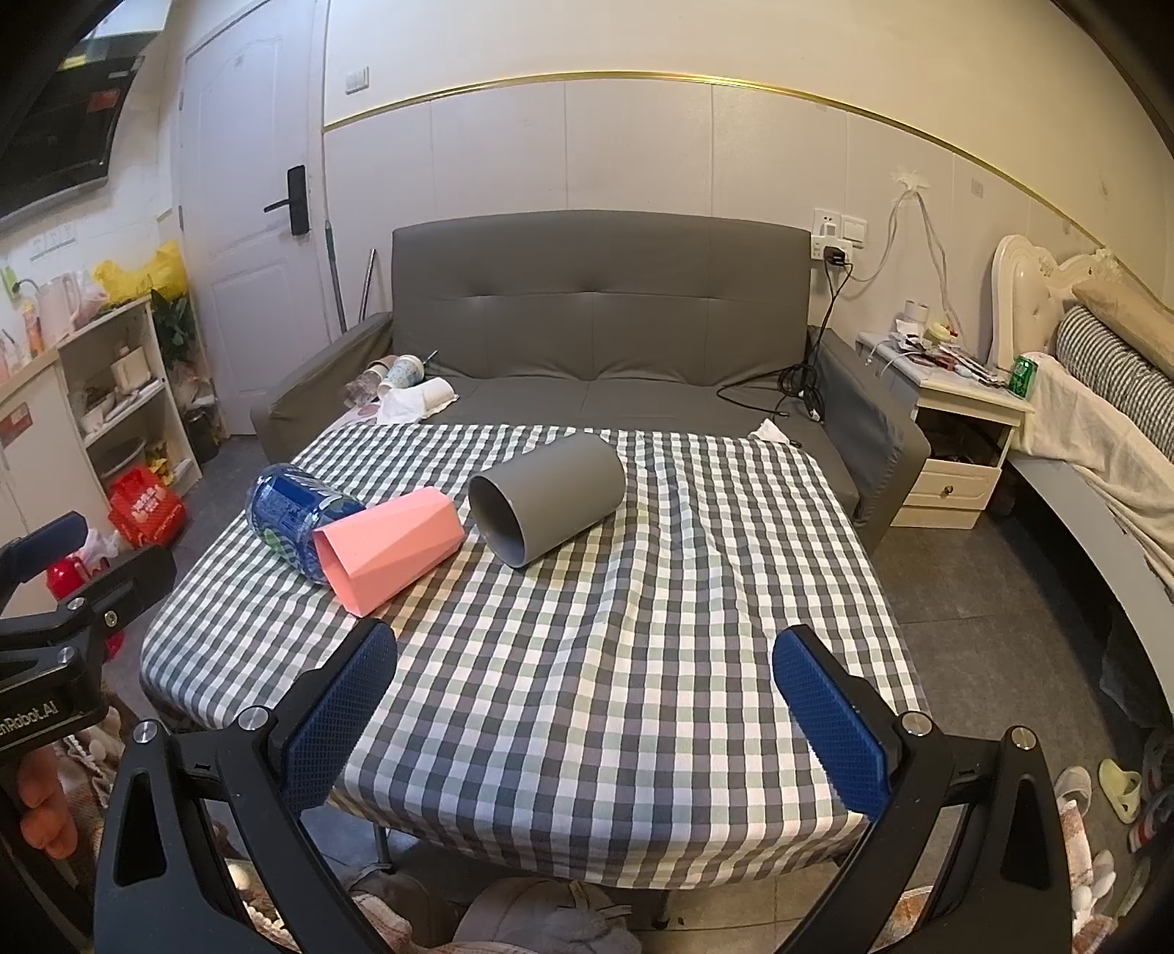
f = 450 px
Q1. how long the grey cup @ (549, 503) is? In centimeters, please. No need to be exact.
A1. about 12 cm

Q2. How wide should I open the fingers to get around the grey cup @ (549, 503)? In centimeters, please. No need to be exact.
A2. about 7 cm

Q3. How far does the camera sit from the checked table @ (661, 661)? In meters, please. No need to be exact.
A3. about 0.25 m

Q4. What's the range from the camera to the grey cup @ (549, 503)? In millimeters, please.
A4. about 301 mm

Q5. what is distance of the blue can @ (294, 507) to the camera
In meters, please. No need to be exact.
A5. about 0.28 m

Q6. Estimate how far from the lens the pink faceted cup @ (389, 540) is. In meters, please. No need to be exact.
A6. about 0.27 m

